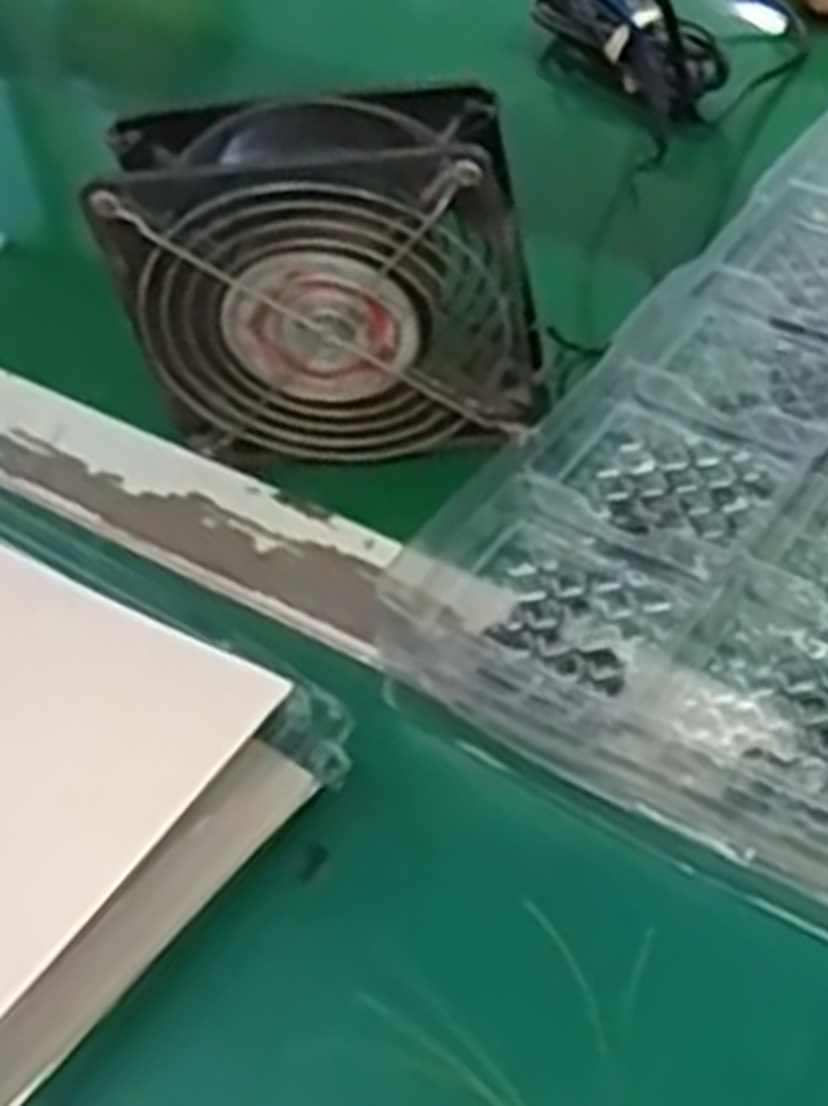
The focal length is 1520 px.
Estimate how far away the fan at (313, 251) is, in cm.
46.9
